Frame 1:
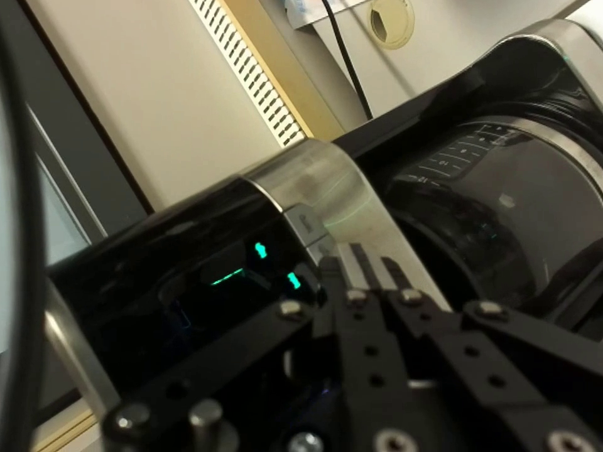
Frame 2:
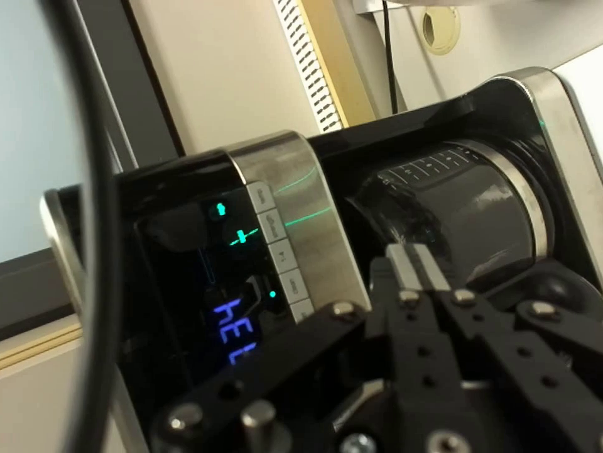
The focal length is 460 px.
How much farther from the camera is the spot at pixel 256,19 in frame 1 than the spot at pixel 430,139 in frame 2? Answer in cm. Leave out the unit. 26.9
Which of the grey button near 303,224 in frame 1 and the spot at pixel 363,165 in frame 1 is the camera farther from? spot at pixel 363,165 in frame 1
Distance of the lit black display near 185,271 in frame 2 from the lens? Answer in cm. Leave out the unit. 22.2
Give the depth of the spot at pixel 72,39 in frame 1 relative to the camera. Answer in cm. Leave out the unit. 57.0
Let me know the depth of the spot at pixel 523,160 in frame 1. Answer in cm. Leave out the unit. 28.3
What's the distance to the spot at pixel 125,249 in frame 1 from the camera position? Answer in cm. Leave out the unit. 16.5
